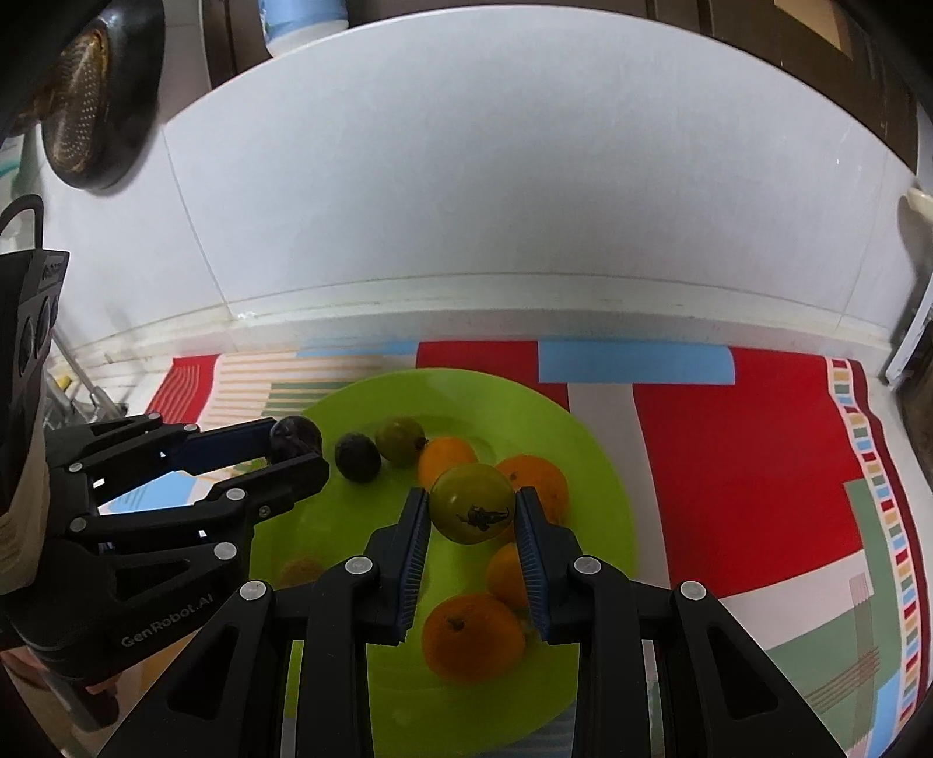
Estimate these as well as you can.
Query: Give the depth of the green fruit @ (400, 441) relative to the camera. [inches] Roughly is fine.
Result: 7
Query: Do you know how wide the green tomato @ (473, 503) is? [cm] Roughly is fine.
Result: 3
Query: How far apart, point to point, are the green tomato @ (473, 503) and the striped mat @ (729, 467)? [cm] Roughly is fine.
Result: 18
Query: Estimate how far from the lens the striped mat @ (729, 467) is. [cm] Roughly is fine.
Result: 18
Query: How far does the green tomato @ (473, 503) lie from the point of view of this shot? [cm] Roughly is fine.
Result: 11
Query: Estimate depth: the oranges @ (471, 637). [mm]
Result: 107
